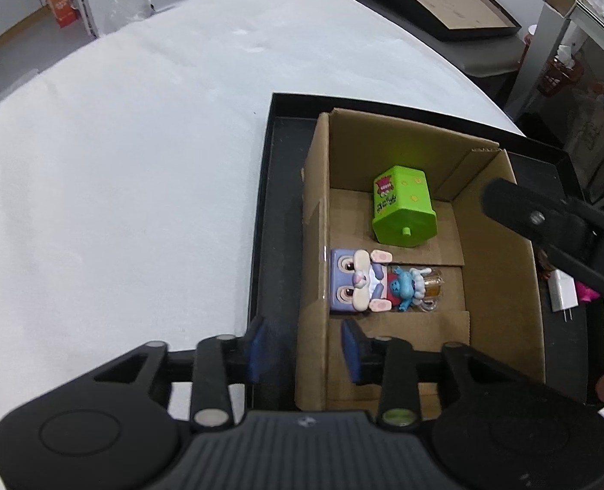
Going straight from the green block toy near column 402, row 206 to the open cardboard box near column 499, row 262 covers ninety-one millimetres.
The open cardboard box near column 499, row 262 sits two hundred eighteen millimetres from the camera.
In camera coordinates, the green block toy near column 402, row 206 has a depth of two hundred twenty-nine millimetres.
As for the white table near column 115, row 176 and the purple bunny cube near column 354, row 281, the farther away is the white table.
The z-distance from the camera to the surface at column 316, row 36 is four hundred seven millimetres.
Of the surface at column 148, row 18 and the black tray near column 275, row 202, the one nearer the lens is the black tray near column 275, row 202.
